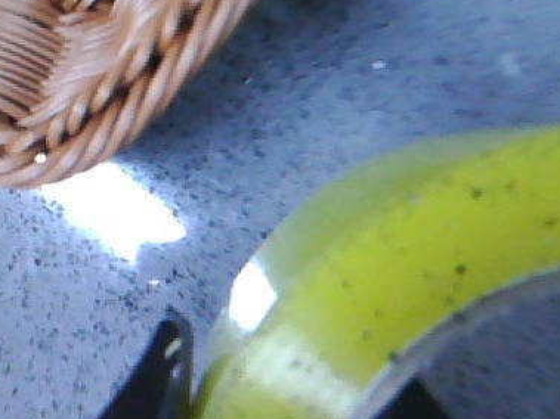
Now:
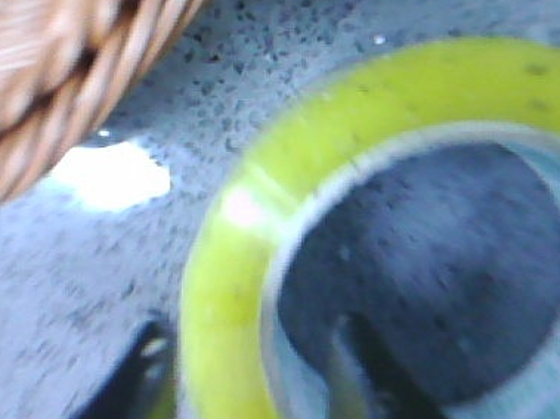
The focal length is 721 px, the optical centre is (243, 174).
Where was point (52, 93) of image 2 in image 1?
[128, 86]
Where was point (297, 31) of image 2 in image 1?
[312, 58]
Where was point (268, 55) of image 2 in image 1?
[286, 79]
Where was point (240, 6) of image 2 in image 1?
[265, 39]
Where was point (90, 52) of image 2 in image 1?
[157, 56]
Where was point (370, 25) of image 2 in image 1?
[368, 55]
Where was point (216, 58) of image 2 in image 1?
[247, 79]
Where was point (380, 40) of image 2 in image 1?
[377, 67]
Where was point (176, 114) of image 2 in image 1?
[211, 127]
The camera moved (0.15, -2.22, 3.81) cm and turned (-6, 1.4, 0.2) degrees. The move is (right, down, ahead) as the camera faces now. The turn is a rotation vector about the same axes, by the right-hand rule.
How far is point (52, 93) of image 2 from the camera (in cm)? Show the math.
Match in image 1: (128, 86)
Lens distortion: small
Without the rotation = (128, 86) rotated by (6, -1.4, -0.2) degrees = (107, 8)
Shift in y = 8 - 93 = -85 px
Pixels from centre = 8 - 174 = -166 px
Depth = (focal length * move down - pixels from centre * move ahead) / shift = (721 * (-2.22) - (-166) * 3.81) / (-85) = (-1600.62 - (-632.46)) / (-85) = -968.16 / (-85) = 11.4 cm
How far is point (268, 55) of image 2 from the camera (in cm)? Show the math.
Match in image 1: (286, 79)
Lens distortion: small
Without the rotation = (286, 79) rotated by (6, -1.4, -0.2) degrees = (269, 1)
Shift in y = 1 - 55 = -54 px
Pixels from centre = 1 - 174 = -173 px
Depth = (focal length * move down - pixels from centre * move ahead) / shift = (721 * (-2.22) - (-173) * 3.81) / (-54) = (-1600.62 - (-659.13)) / (-54) = -941.49 / (-54) = 17.4 cm
